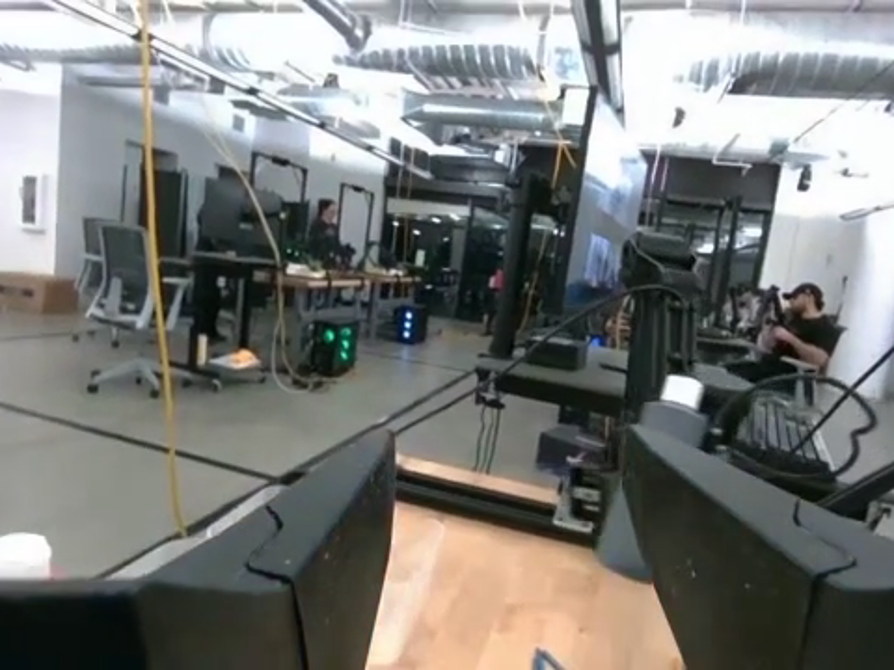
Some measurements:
Operator: The white cap seen at (19, 551) is the target. How far do I shift sideways and vertically to align?
Robot: Left 235mm / down 155mm.
Operator: How far must I push the gripper forward so the fingertips line up with the white cap seen at (19, 551)?
Robot: Around 159mm.
